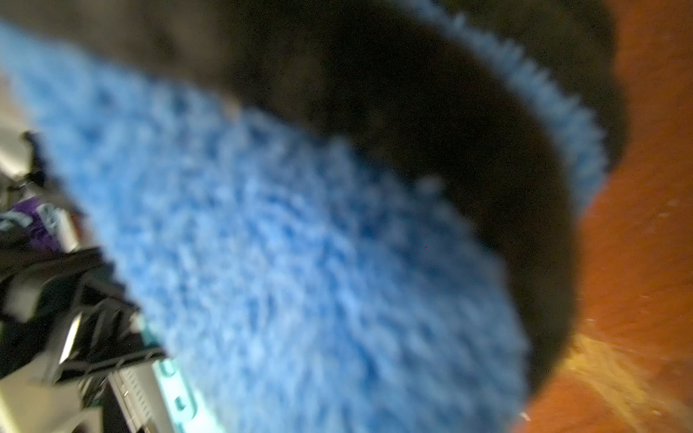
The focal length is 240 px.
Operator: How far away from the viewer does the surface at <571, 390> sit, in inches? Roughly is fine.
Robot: About 7 inches
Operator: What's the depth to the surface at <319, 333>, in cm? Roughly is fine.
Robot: About 6 centimetres
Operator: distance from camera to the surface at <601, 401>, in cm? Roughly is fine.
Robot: About 17 centimetres
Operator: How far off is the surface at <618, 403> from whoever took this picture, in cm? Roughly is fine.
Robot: About 17 centimetres
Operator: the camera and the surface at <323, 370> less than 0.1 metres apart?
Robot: Yes
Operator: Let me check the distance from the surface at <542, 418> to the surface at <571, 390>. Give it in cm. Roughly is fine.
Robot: About 3 centimetres
